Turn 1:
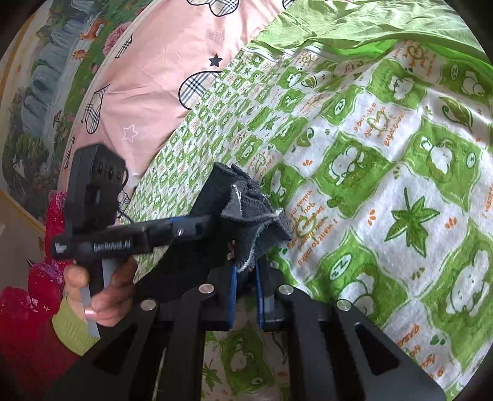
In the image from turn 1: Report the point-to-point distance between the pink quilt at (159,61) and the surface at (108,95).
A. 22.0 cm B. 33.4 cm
A
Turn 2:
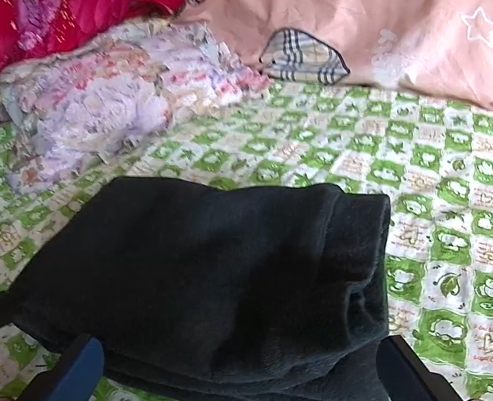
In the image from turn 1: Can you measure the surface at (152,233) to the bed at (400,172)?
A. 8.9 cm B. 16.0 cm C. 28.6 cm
B
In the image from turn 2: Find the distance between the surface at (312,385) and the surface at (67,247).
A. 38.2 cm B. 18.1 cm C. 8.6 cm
B
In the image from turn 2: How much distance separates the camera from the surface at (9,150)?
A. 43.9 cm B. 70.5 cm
A
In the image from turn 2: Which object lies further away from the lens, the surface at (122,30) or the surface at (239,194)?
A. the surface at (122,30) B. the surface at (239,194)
A
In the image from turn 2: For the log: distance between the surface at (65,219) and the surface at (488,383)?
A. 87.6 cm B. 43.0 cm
B
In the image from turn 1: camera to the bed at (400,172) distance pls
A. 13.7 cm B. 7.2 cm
B
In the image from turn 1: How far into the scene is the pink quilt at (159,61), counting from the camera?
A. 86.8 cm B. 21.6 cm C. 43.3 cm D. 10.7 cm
C
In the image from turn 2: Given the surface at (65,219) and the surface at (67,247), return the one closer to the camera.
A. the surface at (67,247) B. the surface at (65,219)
A
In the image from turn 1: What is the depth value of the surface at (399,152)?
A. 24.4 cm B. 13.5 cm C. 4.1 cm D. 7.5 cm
D
